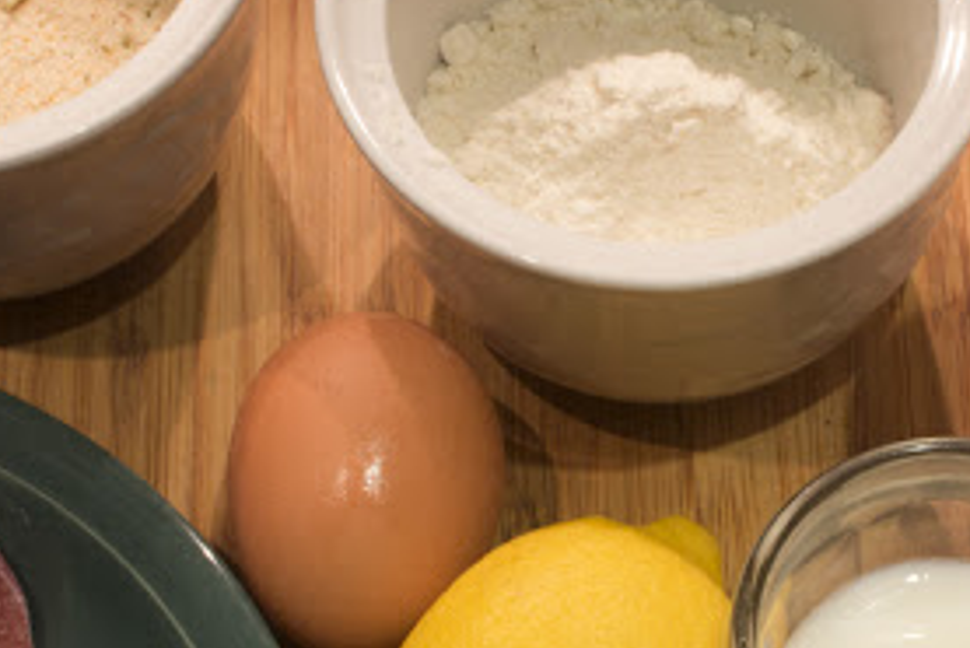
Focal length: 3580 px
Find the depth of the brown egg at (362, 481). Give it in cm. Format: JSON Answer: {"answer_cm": 57.0}
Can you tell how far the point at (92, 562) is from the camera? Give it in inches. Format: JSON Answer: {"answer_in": 23.1}
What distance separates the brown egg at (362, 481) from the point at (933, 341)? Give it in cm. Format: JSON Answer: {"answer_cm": 11.2}
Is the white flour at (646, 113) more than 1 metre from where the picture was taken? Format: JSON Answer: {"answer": false}
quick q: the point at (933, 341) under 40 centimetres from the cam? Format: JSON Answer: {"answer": false}
